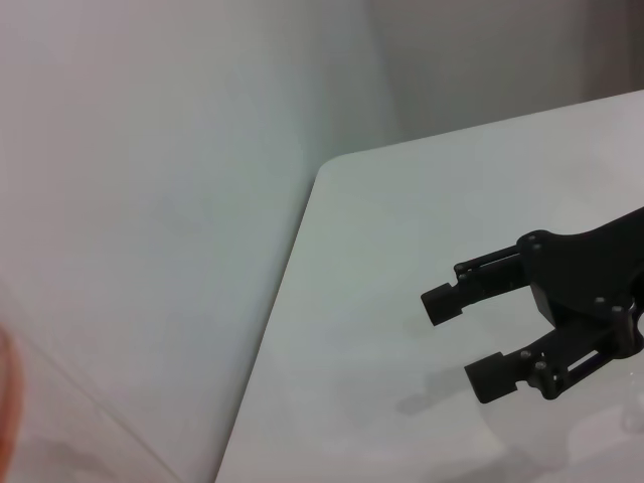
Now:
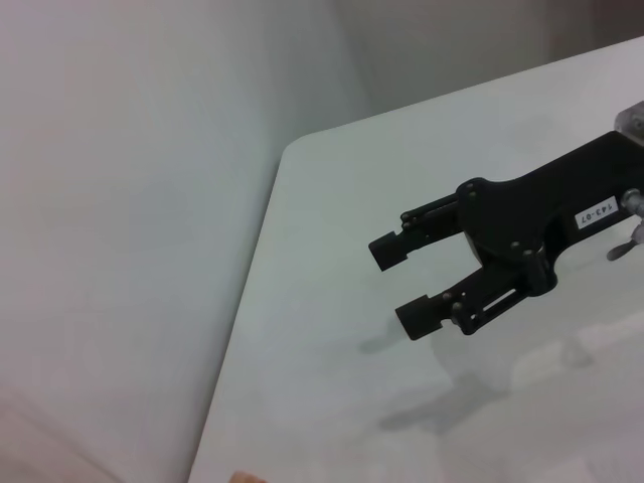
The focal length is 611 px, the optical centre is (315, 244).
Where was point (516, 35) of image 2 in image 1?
[551, 71]
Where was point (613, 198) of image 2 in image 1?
out of view
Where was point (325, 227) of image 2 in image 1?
[365, 263]
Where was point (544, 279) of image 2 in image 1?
[632, 339]
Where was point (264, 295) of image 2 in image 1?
[301, 331]
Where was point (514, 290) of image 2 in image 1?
[596, 351]
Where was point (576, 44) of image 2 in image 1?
[611, 82]
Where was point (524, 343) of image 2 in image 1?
[588, 400]
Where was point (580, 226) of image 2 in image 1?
out of view
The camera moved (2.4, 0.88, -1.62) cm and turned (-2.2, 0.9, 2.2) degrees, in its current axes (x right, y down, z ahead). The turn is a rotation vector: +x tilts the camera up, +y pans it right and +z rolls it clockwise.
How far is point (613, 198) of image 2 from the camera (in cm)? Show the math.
In image 1: out of view, so can't triangulate
Depth by eye ≈ 26.8 cm
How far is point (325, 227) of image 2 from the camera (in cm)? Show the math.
In image 1: (365, 263)
Lens distortion: small
With the camera's turn undone = (365, 263) rotated by (2.2, -0.9, -2.2) degrees = (356, 238)
Parallax in x = 356 − 325 = 31 px
Pixels from centre = 356 − 315 = 41 px
Depth = (focal length × move right − pixels from centre × move ahead) / parallax = (611 × 2.4 − 41 × (-1.62)) / 31 = (1466.4 − (-66.42)) / 31 = 1532.82 / 31 = 49.4 cm
